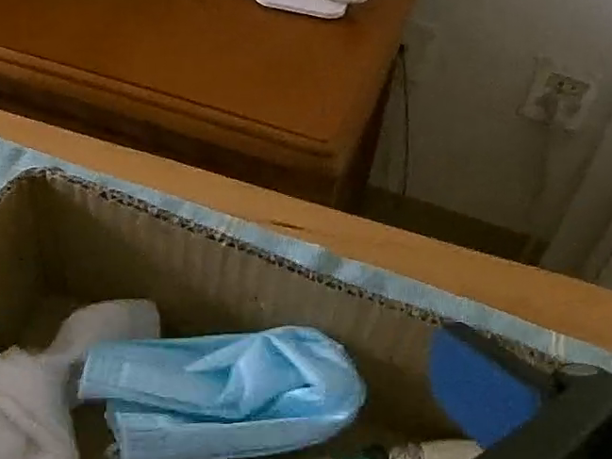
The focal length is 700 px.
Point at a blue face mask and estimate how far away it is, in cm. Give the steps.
Location: (279, 390)
Edge pixels: (106, 407), (362, 383)
Size in the image = √((362 − 106)² + (407 − 383)²) = 257 px
Actual size ≈ 7.6 cm
Depth = focal length × actual size ÷ size in the image = 700 × 7.6 ÷ 257 = 20.7 cm
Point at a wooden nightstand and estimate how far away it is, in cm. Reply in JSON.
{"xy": [148, 45], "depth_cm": 51.8}
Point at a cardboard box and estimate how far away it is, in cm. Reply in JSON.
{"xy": [58, 241], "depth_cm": 24.3}
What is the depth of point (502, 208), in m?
0.937
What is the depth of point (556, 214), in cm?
90.0
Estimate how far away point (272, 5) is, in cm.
56.1
